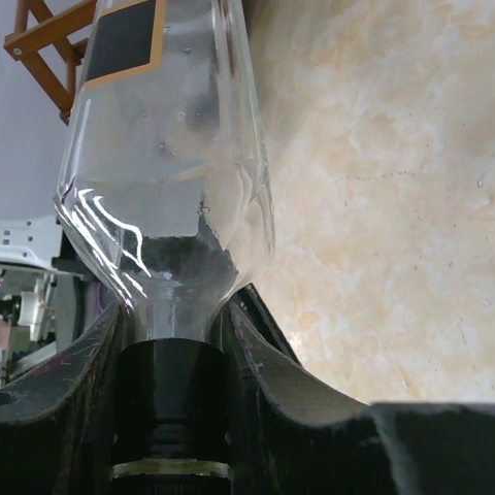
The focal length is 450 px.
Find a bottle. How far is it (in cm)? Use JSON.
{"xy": [163, 200], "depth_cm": 12.7}
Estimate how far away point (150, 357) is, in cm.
11.2
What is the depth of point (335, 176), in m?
0.335
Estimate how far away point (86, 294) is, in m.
0.876
